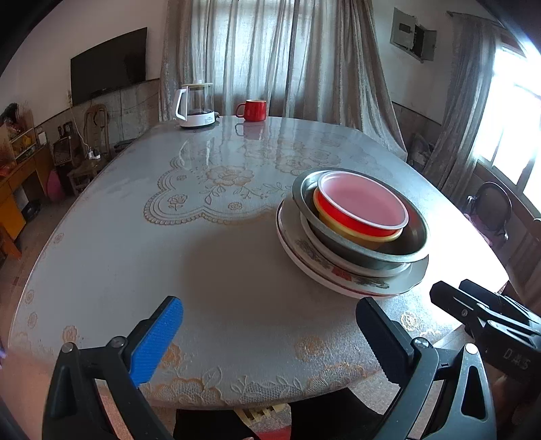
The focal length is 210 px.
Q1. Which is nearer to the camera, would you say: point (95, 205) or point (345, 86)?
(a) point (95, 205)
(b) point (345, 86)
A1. a

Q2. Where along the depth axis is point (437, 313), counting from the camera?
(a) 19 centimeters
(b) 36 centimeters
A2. a

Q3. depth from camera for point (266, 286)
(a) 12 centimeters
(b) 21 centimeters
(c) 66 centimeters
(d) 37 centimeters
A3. b

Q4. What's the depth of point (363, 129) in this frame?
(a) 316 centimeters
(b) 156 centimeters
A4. b

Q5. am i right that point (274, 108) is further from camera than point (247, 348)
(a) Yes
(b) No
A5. a

